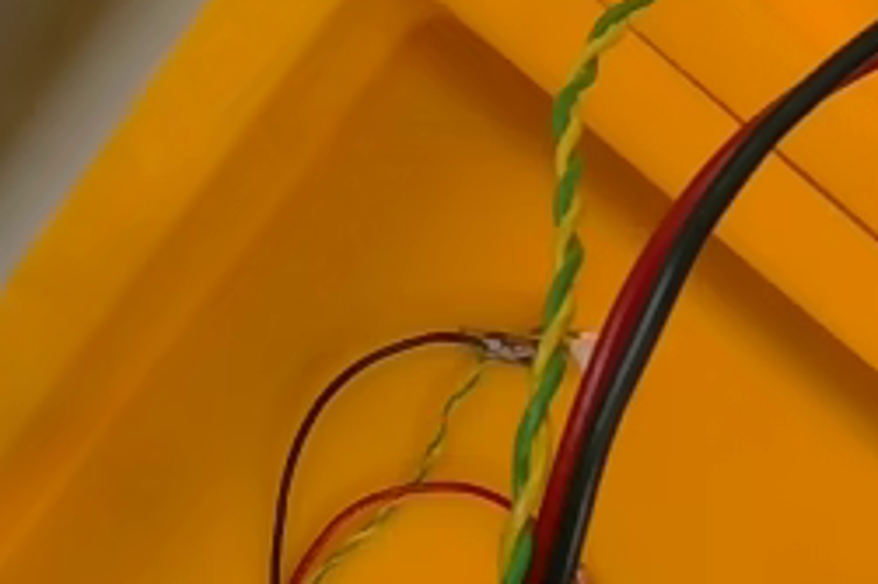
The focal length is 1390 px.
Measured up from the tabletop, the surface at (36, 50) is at 0.000 meters.
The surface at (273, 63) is 0.072 meters above the tabletop.
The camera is 0.285 meters above the tabletop.
